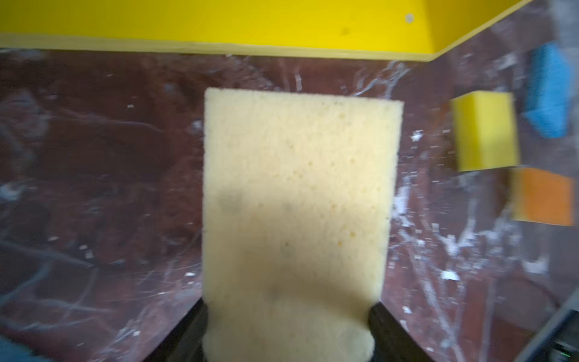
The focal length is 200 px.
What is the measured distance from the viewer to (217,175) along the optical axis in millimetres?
73

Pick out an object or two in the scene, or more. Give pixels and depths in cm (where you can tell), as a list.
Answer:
- orange sponge (543, 198)
- pale yellow sponge (297, 187): 7.2 cm

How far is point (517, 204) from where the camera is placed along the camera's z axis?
0.283 metres

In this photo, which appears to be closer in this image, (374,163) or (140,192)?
(374,163)

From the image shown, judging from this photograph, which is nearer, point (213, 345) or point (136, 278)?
point (213, 345)

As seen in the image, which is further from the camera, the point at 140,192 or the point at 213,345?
the point at 140,192

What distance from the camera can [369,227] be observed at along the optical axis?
0.072 metres

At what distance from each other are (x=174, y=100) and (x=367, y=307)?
0.543ft

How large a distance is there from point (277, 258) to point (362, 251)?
30 millimetres

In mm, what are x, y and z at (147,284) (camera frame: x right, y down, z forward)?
(-95, 65, 137)

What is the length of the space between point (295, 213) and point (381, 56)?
0.696 feet

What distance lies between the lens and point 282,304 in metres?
0.074

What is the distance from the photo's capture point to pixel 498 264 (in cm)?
27.0

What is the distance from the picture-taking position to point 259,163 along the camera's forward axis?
0.236 ft

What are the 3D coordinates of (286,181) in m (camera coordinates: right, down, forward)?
(-0.001, 0.000, 0.072)

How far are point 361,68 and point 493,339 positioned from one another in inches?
13.94

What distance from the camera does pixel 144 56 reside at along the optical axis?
14.2 centimetres

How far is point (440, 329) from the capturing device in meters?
0.228
